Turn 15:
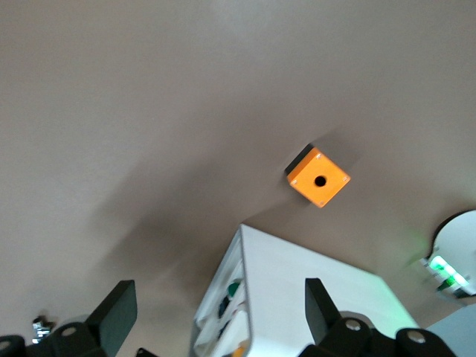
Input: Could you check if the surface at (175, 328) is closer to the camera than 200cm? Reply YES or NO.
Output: YES
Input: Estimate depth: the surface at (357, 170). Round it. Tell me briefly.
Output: I'd estimate 55cm.
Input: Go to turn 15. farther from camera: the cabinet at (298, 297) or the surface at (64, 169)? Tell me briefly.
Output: The surface at (64, 169) is deeper.
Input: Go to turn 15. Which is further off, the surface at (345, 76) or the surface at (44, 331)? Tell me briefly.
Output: The surface at (44, 331), I'd say.
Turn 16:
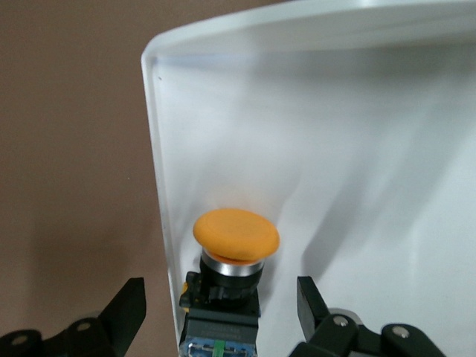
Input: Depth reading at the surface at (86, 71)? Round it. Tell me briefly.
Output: 32cm or so.
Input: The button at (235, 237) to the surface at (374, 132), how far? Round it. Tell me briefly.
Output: 8cm
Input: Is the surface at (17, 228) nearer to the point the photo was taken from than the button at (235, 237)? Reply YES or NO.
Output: NO
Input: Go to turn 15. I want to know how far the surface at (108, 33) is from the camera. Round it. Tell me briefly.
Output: The camera is 45cm from the surface at (108, 33).
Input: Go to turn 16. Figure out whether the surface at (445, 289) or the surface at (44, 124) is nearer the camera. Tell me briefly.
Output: The surface at (445, 289) is the nearer one.
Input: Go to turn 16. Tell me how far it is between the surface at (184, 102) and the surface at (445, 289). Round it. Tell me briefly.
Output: 17cm
